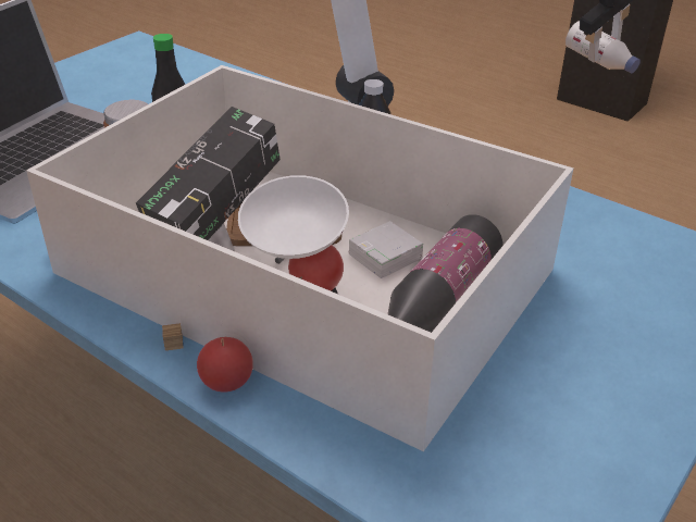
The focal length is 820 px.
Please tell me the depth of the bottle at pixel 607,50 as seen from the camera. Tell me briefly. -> Roughly 159.3 centimetres.
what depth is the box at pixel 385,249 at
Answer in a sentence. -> That's 117.4 centimetres.
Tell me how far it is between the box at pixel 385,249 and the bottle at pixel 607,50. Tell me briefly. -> About 73.0 centimetres.
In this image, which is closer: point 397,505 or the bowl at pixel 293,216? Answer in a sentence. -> Point 397,505 is closer to the camera.
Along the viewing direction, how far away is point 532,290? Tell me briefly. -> Maybe 112.2 centimetres.
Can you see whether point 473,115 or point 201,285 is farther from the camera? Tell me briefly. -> Probably point 473,115.
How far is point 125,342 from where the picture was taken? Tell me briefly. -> Roughly 105.9 centimetres from the viewpoint.
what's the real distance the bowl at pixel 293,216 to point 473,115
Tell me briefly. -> About 194.4 centimetres, straight-line.
